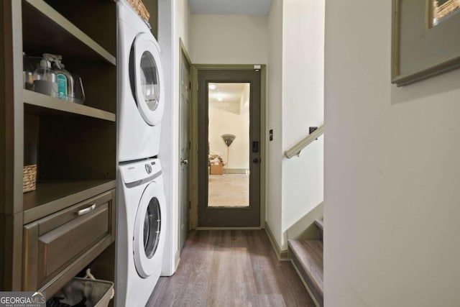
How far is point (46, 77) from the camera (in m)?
0.942
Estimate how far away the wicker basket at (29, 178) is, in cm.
88.8
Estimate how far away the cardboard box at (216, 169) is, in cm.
331.6
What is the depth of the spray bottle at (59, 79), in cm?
101.0
